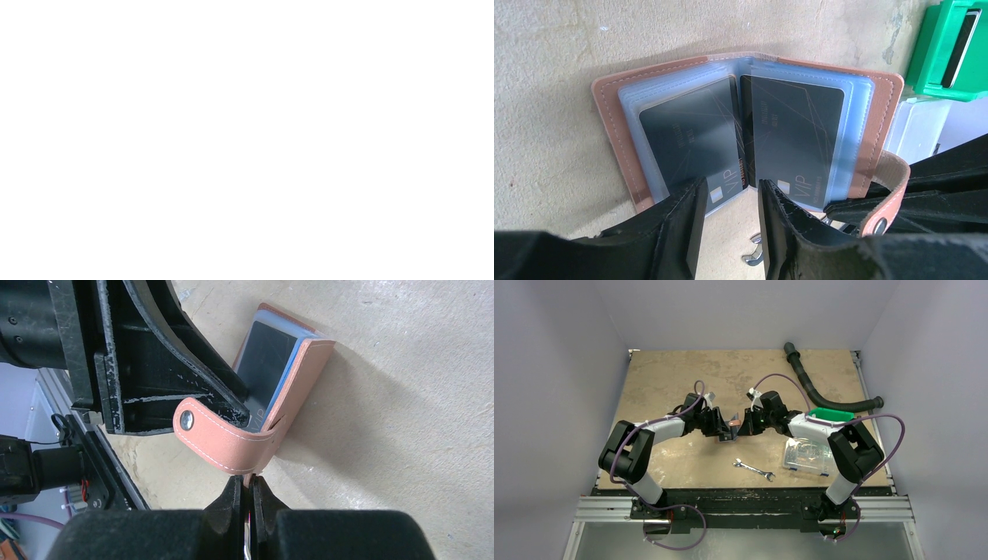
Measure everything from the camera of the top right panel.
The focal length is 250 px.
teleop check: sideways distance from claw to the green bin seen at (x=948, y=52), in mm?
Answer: right by 266
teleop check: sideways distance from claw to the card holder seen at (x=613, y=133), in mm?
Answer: left by 55
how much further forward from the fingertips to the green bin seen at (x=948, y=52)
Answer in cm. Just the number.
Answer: 21.2
